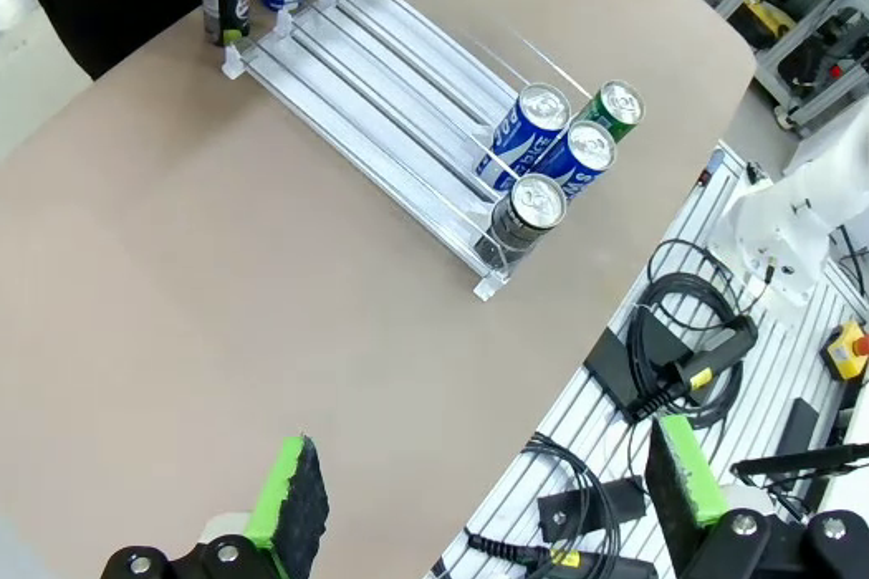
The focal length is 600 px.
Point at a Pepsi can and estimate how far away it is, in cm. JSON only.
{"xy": [583, 153], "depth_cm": 52.9}
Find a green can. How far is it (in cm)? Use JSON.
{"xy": [616, 106], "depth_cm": 55.9}
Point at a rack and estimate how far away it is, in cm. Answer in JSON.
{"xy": [406, 90], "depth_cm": 66.0}
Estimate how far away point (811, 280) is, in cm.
87.3
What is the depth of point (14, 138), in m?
1.348
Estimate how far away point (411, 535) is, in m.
0.516
